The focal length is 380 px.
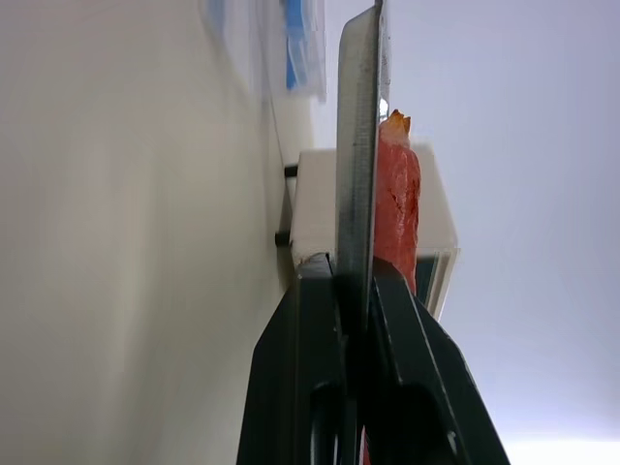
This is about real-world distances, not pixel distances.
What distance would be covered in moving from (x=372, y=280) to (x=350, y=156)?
0.023m

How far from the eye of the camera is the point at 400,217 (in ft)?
0.358

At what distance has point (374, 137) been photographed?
6.5cm

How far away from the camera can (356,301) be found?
0.219 feet

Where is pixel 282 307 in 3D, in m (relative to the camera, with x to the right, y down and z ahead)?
(-0.005, 0.014, 0.070)

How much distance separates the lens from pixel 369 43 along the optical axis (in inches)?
2.68

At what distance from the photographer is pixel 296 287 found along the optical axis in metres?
0.071

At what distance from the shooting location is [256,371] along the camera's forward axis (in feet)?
0.204

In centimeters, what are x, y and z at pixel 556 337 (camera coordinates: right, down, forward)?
(51.6, 21.7, 78.8)

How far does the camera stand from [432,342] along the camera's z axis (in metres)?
0.061

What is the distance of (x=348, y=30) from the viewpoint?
7.5 cm

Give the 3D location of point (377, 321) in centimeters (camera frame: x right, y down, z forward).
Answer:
(1.1, 1.5, 6.3)

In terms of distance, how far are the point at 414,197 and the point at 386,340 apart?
6.6 cm

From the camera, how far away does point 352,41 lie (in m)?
0.072
